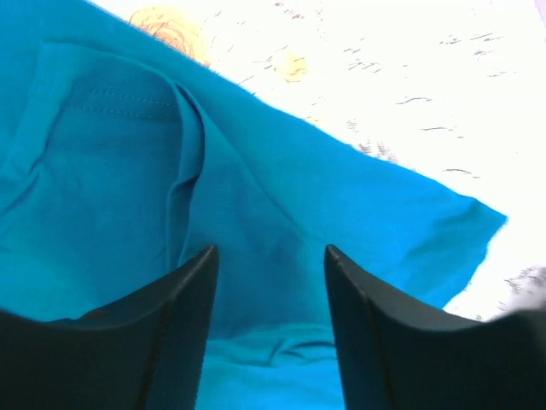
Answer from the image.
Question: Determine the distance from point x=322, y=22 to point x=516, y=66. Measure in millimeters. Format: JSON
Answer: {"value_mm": 140}

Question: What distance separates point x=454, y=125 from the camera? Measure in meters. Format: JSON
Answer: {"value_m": 0.207}

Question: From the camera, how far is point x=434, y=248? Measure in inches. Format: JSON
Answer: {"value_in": 8.5}

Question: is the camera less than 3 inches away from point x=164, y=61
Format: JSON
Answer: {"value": false}

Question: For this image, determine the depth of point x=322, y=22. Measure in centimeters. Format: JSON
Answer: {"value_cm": 16.6}

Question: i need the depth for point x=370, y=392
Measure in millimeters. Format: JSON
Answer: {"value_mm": 80}

